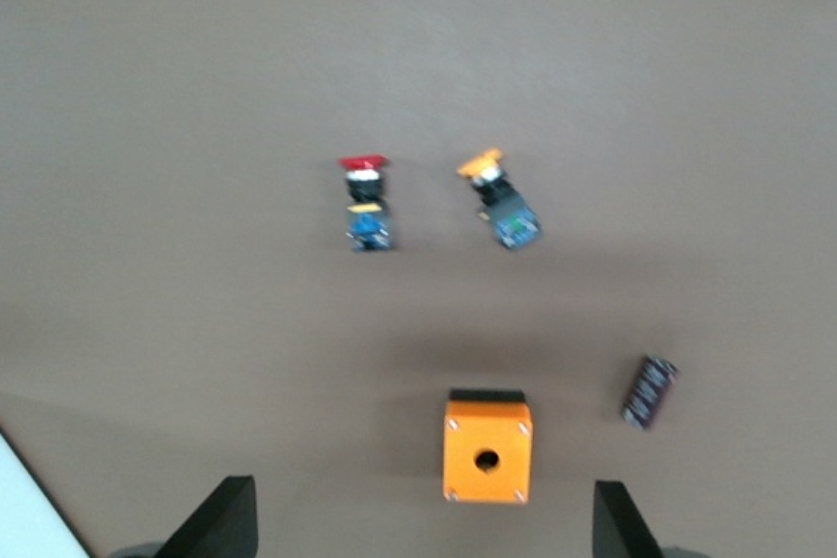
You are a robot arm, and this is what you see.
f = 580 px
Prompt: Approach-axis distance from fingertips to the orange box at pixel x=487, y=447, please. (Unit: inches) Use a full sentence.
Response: Along the gripper's pointing direction, the orange box at pixel x=487, y=447 lies ahead of the fingertips by 12.3 in.

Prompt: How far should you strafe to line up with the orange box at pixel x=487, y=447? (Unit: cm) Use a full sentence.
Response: The side offset from the fingertips to the orange box at pixel x=487, y=447 works out to 3.0 cm right.

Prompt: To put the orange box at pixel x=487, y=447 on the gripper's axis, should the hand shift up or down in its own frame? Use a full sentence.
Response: To aim directly at the orange box at pixel x=487, y=447, the end effector must shift, in its own frame, down.

